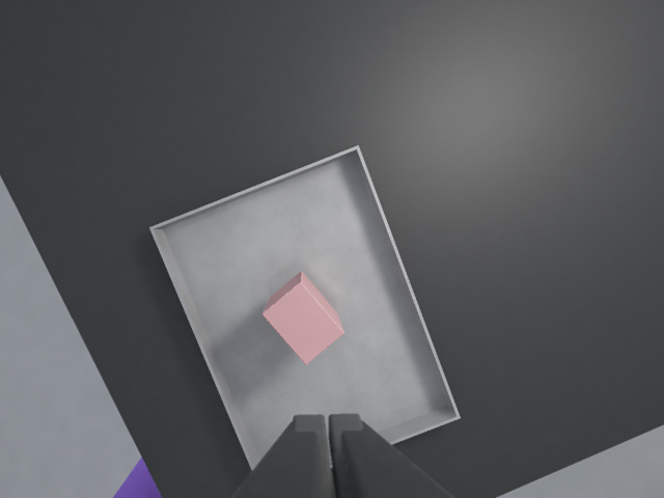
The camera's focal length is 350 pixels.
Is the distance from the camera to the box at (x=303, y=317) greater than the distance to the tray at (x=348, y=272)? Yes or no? no
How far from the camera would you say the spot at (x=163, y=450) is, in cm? 40.1 cm
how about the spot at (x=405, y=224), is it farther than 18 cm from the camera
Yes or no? yes
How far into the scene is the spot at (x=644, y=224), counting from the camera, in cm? 42.9 cm
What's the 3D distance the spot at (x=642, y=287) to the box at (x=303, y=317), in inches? 15.8 in
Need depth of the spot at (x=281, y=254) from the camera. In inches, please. 15.5 in
